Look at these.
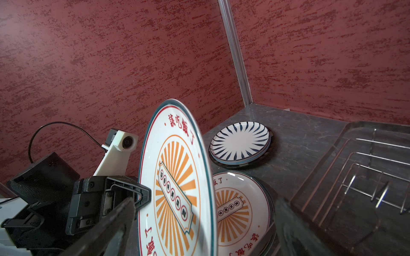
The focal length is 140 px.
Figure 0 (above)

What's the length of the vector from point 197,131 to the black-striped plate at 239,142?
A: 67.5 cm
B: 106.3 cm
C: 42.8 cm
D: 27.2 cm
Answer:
C: 42.8 cm
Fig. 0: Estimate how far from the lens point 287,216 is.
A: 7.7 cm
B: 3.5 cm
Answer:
A: 7.7 cm
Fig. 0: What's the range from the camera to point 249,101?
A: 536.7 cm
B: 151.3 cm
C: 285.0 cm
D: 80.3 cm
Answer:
D: 80.3 cm
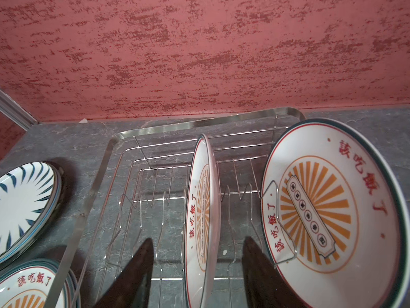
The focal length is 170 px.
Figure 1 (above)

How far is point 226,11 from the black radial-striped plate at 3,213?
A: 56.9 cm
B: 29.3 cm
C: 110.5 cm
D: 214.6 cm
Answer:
A: 56.9 cm
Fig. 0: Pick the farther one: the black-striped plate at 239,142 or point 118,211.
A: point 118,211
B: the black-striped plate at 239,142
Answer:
B: the black-striped plate at 239,142
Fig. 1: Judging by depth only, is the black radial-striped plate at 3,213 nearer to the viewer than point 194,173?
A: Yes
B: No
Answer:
B: No
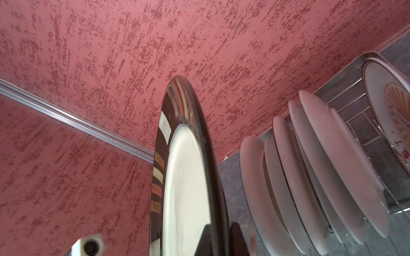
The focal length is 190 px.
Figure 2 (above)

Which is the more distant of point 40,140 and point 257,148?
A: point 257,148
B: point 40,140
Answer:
B: point 40,140
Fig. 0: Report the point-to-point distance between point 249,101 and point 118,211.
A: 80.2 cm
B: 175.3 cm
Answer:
A: 80.2 cm
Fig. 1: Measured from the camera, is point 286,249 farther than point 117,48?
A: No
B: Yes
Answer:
A: No
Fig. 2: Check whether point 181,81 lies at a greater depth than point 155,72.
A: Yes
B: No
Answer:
B: No
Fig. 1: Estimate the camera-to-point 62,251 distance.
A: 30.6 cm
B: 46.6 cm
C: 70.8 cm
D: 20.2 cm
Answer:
A: 30.6 cm
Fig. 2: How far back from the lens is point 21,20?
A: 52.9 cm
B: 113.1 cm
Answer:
A: 52.9 cm
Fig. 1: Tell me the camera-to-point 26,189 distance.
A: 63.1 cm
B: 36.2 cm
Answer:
B: 36.2 cm
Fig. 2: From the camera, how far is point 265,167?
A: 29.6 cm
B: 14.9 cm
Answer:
A: 29.6 cm
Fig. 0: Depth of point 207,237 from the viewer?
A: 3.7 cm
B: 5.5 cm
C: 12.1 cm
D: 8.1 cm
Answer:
D: 8.1 cm
